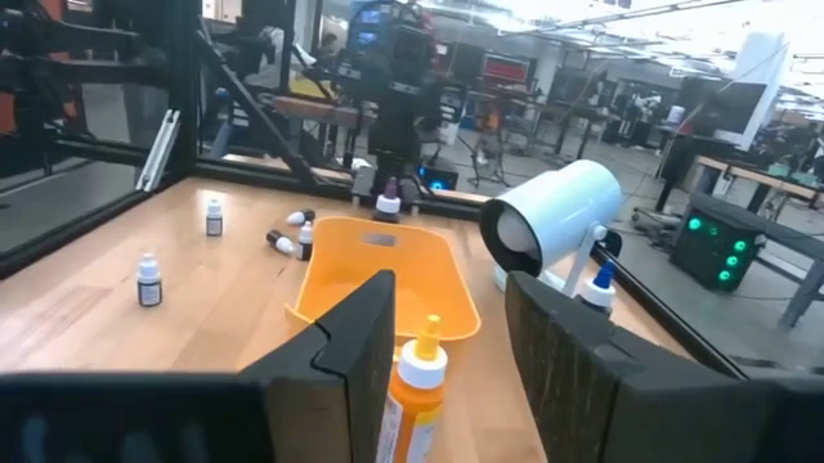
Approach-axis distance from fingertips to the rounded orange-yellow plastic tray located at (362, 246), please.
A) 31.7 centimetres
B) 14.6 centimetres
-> A)
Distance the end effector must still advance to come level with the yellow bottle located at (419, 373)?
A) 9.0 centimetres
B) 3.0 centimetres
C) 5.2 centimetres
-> A)
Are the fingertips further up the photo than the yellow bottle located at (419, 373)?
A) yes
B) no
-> A)
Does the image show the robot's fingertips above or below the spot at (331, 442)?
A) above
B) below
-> A)
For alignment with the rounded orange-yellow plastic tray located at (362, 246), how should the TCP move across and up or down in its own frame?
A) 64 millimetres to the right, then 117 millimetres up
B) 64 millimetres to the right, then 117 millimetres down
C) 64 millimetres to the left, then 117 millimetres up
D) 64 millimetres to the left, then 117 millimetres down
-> D)
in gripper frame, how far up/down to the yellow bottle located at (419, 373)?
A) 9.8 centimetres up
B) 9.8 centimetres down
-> B)
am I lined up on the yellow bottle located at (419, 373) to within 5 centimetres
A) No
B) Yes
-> A)
